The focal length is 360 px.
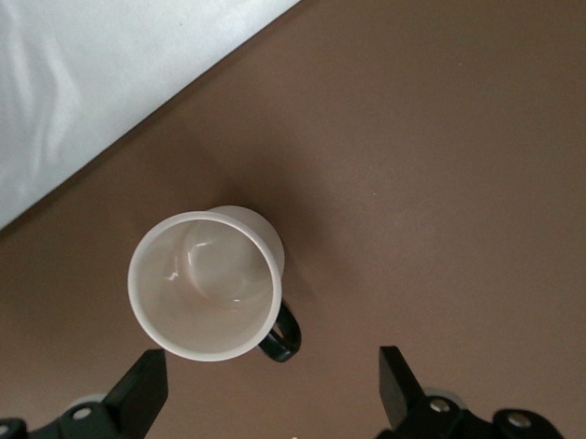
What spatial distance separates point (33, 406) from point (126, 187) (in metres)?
0.222

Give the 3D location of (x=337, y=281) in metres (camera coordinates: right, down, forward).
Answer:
(0.037, 0.051, 0.296)

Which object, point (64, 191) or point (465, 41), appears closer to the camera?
point (465, 41)

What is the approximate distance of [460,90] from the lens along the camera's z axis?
27.3 cm

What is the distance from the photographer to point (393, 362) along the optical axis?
13.1 centimetres

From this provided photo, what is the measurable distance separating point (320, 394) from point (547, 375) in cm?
19.0

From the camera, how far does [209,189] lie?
295 millimetres

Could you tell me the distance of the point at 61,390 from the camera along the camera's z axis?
325 mm

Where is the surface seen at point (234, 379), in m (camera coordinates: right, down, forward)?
(-0.051, 0.139, 0.313)

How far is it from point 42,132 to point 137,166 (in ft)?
0.273

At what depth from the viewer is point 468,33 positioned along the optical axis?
26.8 cm

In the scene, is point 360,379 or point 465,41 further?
point 360,379

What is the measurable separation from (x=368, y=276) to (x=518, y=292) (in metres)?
0.121

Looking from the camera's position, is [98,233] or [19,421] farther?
[98,233]

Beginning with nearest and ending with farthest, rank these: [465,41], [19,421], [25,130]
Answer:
[19,421], [465,41], [25,130]

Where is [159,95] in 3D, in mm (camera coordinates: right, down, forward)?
(-106, -98, 287)

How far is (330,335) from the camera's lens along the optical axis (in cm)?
30.2

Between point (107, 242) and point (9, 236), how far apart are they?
8.6cm

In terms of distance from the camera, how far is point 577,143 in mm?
272

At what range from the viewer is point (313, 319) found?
0.302 metres

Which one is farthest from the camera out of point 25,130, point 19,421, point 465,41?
point 25,130

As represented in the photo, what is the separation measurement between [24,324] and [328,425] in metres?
0.282

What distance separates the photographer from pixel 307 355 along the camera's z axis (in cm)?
30.6
